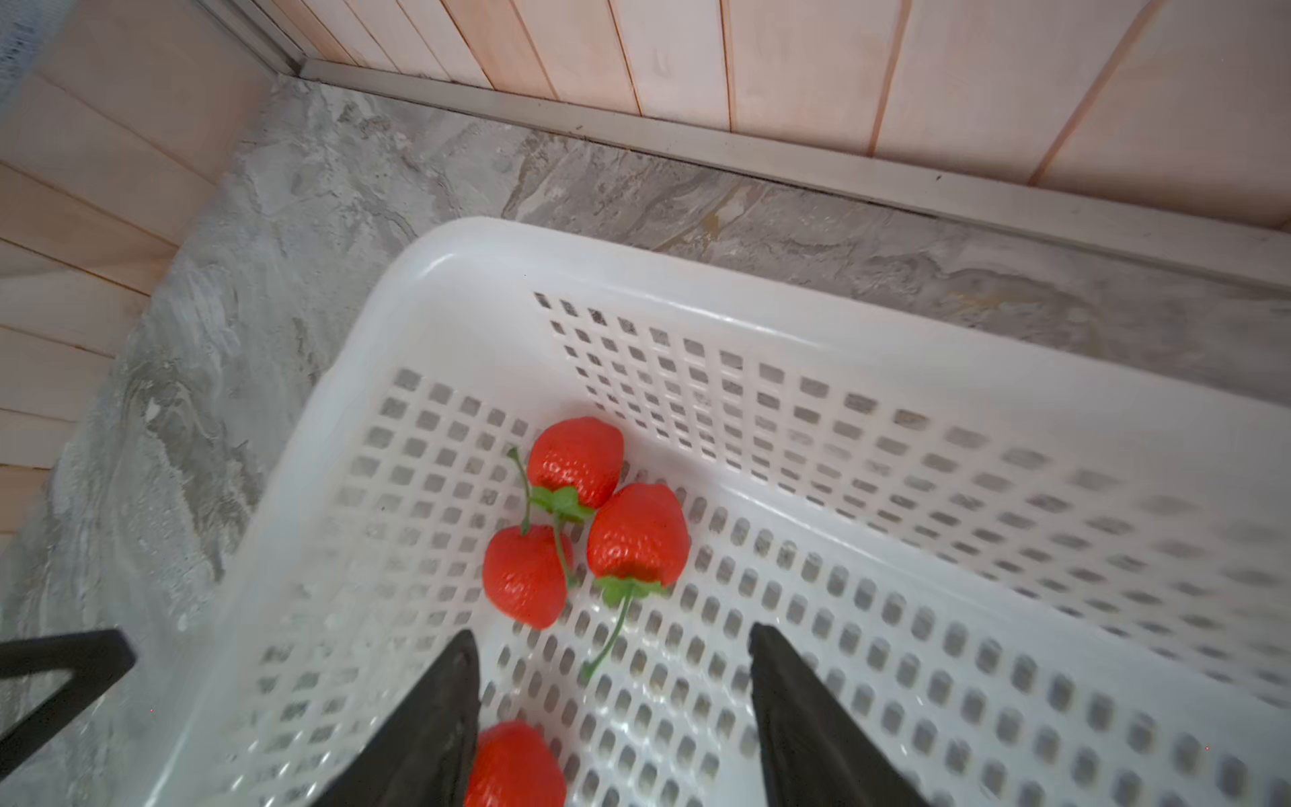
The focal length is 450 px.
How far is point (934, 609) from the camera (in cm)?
16.0
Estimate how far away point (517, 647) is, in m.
0.216
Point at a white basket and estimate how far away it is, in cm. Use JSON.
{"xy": [881, 452], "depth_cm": 12.6}
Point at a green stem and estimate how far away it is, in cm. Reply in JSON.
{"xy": [589, 665], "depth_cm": 19.7}
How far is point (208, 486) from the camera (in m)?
0.335
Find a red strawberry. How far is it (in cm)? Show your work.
Location: (522, 561)
Opposite edges: (483, 579), (565, 576)
Span in the image = sqrt((565 - 483)**2 + (579 - 576)**2) = 82 px
Physical span ~ 3.4 cm
Depth = focal length * physical span / span in the image = 450 * 3.4 / 82 = 18.7 cm
